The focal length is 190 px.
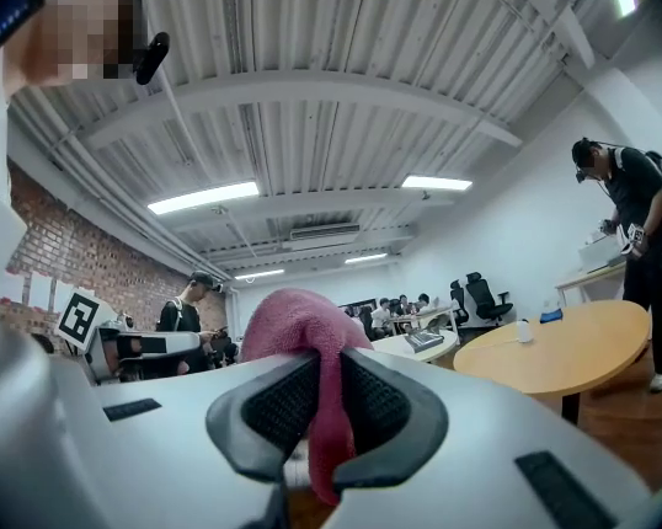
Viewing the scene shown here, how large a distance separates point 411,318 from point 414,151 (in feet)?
9.227

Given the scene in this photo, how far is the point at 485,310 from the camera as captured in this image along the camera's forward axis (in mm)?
2630

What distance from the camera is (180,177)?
1.840 m

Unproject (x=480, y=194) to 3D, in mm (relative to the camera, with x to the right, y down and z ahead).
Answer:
(2752, -1255, 2723)

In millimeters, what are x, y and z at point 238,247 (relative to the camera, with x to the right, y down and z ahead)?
(-2154, -373, 4029)

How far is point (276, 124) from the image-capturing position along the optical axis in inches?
62.78

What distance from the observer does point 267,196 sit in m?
2.660

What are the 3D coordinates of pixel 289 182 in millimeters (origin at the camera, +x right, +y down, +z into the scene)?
(-596, -1174, 2490)

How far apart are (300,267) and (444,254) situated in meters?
3.632

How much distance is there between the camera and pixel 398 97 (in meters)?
1.223

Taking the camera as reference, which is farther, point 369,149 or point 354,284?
point 354,284

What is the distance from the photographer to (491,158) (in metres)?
2.279

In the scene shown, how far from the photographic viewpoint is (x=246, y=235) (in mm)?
3681

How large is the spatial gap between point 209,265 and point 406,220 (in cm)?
490.7

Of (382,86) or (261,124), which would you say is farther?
(261,124)

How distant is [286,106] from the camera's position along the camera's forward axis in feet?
4.651

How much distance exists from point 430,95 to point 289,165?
1.807 meters

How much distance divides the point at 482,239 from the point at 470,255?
17.51 inches

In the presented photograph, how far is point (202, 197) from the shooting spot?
1.516m

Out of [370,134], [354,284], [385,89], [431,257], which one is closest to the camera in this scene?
[385,89]

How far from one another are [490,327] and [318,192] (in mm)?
4101

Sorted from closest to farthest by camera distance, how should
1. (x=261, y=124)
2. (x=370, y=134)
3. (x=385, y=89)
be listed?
(x=385, y=89)
(x=261, y=124)
(x=370, y=134)

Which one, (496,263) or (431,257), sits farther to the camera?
(431,257)
